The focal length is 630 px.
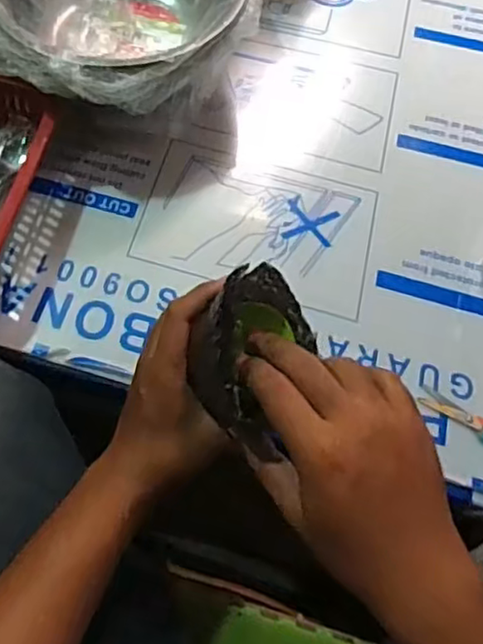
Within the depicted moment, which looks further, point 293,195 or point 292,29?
point 292,29

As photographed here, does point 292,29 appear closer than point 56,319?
No

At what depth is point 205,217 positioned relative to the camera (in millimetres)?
680

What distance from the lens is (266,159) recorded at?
0.714 metres

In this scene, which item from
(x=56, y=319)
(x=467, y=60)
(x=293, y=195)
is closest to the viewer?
(x=56, y=319)

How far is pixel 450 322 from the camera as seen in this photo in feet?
2.181

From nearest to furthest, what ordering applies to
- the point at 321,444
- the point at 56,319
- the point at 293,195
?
the point at 321,444 → the point at 56,319 → the point at 293,195

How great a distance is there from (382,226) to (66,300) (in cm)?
34.6

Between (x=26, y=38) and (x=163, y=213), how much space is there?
229 mm

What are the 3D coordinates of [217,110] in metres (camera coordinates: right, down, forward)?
(-0.028, -0.257, 0.725)

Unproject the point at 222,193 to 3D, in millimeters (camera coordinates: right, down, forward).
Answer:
(-21, -148, 692)

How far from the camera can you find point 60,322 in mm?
630

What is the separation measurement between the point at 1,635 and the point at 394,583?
22.3 centimetres

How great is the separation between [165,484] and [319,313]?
27.1cm

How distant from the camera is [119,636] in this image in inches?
18.83

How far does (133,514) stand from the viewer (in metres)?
0.444

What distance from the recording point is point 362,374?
15.62 inches

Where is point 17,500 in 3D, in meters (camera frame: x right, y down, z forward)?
(-0.177, 0.131, 0.528)

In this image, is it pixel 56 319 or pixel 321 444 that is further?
pixel 56 319

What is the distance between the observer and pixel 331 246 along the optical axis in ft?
2.249

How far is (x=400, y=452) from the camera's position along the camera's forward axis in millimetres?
364

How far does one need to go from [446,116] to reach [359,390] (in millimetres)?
505

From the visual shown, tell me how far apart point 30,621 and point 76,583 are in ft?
0.102
